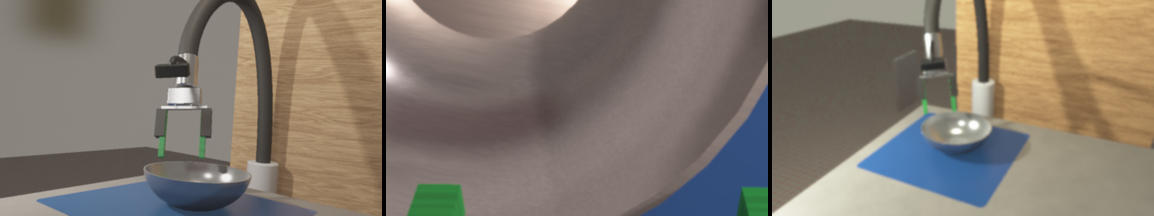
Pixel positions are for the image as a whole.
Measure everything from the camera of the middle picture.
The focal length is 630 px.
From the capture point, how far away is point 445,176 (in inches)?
8.30

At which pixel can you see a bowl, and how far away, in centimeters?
(489, 33), 22.5 centimeters

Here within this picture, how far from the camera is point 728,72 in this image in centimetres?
17.7

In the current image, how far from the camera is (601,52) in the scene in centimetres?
21.7

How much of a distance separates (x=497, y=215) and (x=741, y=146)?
0.09 meters

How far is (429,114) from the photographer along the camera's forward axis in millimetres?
223

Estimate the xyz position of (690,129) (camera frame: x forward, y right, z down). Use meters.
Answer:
(0.182, 0.033, 0.006)

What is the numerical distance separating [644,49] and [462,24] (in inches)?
2.65

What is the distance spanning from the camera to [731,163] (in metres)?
0.23

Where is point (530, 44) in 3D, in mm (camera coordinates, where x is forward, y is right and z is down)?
(224, -16, -23)

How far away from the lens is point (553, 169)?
0.677 feet

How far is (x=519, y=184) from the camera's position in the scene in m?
0.21

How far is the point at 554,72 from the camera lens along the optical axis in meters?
0.22
